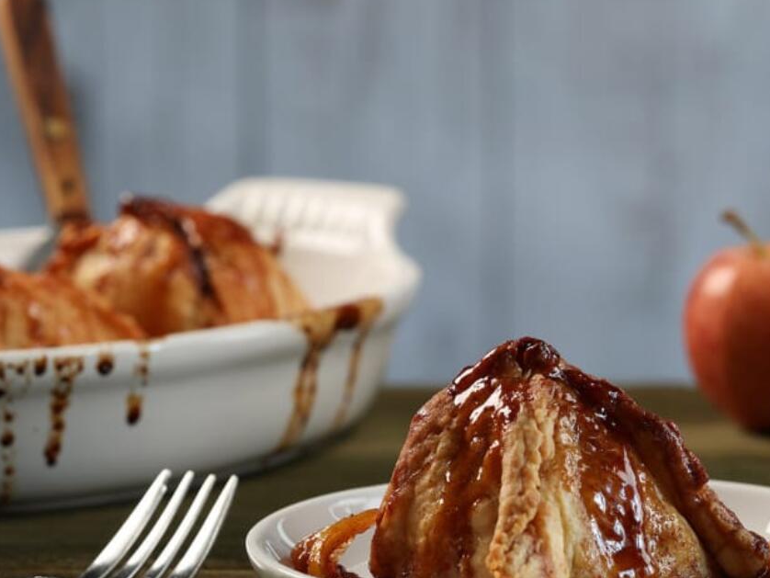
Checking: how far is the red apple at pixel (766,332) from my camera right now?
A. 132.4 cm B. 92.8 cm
B
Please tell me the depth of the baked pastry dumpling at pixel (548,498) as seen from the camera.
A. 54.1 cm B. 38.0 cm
A
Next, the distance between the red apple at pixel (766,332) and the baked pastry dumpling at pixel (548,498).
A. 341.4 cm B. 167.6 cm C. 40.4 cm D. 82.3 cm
C
